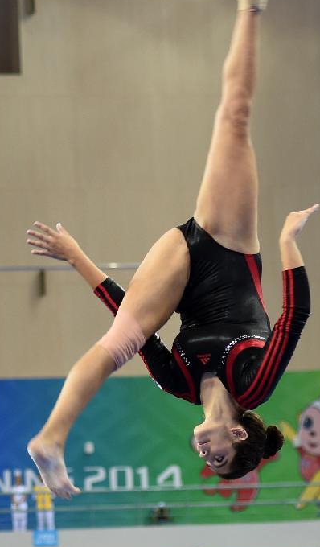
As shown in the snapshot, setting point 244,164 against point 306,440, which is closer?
point 244,164

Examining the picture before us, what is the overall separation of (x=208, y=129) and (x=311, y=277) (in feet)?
6.80

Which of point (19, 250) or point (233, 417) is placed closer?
point (233, 417)

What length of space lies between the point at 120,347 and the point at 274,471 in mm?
14193

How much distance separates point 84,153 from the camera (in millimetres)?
22166

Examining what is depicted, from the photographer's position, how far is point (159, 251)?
7680mm

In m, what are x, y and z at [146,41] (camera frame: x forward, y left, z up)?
(22.69, 0.15, 2.67)

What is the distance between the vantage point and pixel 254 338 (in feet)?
24.9

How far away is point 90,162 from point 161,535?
4588mm

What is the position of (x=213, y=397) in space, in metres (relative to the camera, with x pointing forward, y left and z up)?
(7.57, -0.21, -0.48)

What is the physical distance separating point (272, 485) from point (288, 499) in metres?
0.22

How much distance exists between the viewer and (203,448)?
758 centimetres

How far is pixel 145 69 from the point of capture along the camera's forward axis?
74.2ft

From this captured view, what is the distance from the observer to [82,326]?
21.7 metres

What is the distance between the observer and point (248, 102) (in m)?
7.93

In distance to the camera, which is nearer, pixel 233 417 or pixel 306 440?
pixel 233 417

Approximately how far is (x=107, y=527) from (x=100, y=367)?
13.1 metres

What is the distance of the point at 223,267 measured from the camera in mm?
7771

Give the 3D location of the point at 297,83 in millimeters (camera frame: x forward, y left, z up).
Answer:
(23112, -1611, 2234)

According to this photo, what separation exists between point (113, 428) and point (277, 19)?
5433mm

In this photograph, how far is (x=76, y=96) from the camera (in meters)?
22.3
